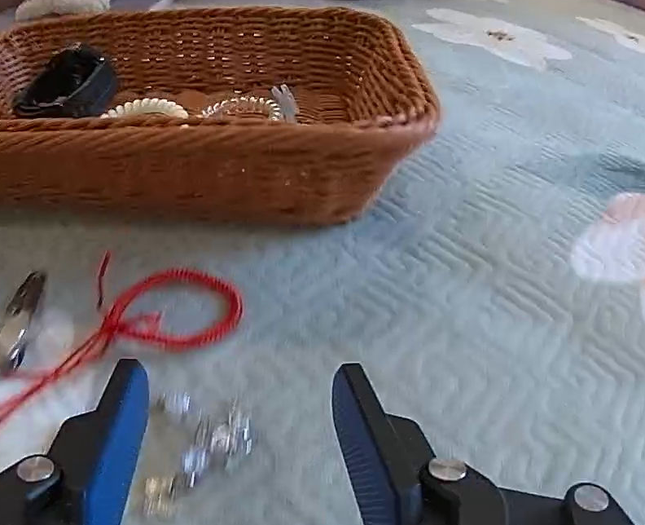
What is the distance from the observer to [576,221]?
0.849 ft

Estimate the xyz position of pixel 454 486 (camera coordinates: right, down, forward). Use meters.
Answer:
(0.023, 0.037, 0.076)

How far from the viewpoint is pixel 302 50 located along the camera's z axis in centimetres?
32.1

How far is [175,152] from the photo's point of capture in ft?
0.598

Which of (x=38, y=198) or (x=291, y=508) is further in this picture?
(x=38, y=198)

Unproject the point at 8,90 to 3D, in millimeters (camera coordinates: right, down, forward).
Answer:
(-223, -126, 294)

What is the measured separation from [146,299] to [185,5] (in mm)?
506

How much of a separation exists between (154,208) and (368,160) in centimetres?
10.5

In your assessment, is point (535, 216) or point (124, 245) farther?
point (535, 216)

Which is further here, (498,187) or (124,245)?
(498,187)

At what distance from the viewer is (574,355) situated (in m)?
0.190

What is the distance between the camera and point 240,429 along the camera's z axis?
15.9cm

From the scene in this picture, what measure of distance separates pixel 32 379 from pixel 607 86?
0.552m

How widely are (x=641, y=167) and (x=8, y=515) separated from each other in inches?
15.94

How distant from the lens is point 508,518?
0.068 meters

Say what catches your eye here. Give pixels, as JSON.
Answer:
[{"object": "black band", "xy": [68, 82]}, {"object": "white coil tie", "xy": [149, 108]}]

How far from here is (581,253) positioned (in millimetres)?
239

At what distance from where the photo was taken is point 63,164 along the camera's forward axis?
195mm
